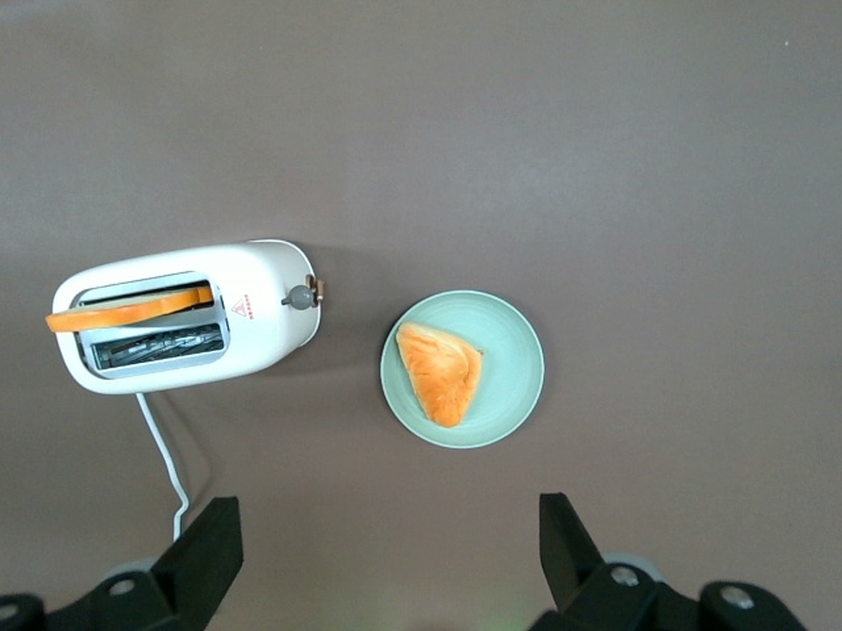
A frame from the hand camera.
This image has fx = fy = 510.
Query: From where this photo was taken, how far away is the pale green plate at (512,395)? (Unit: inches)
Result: 25.2 inches
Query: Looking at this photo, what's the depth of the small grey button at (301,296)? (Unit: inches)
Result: 19.5 inches
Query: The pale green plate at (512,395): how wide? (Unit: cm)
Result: 20.3 centimeters
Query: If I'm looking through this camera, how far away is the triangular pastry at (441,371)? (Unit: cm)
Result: 59.5 centimeters
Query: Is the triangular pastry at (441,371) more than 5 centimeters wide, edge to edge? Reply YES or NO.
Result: YES
